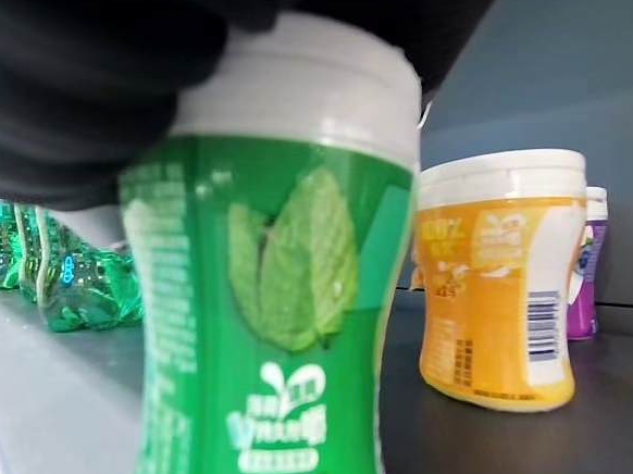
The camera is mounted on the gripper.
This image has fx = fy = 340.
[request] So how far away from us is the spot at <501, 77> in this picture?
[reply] 0.369 meters
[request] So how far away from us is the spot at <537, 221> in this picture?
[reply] 0.132 meters
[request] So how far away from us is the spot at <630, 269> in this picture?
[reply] 0.275 meters
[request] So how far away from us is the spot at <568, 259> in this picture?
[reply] 0.138 meters
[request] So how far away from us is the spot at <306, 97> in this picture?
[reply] 0.052 meters
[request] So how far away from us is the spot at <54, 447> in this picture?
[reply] 0.098 meters
